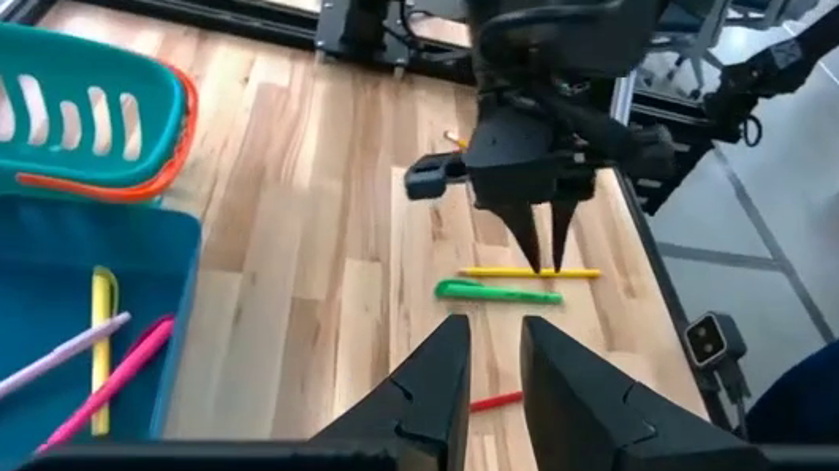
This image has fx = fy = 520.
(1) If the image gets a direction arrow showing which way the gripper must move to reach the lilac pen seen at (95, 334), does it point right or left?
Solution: left
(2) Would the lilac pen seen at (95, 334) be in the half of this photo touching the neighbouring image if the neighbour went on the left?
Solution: yes
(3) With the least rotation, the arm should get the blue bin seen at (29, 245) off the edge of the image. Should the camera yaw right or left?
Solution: right
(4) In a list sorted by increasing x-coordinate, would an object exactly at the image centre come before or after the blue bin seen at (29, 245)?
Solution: after
